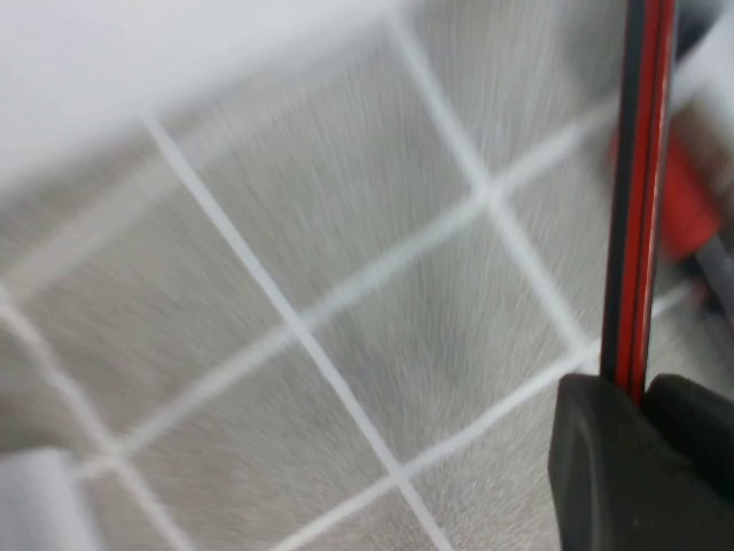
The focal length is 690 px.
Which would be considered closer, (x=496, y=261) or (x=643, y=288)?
(x=643, y=288)

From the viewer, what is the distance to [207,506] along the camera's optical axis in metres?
0.160

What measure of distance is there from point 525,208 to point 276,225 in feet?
0.173

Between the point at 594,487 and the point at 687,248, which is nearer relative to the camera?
the point at 594,487

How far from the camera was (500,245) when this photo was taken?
14.9 centimetres

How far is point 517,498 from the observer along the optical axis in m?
0.161

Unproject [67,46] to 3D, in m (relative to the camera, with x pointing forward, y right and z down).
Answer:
(0.133, -0.055, -0.045)

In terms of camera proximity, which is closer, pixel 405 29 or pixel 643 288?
pixel 643 288

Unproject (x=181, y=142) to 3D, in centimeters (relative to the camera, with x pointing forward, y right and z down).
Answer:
(14.3, -3.6, -2.9)

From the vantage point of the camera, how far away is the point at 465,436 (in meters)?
0.158

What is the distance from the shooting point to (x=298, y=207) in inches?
5.78

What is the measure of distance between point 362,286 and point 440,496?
53mm

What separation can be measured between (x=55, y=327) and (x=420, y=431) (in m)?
0.083

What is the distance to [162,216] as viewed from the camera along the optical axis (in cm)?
14.7

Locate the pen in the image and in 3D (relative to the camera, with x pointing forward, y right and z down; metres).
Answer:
(638, 195), at (0.102, 0.041, -0.013)

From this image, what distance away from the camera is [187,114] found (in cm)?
14.1

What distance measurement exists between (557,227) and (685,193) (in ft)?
0.082

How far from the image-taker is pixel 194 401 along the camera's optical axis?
0.156 m
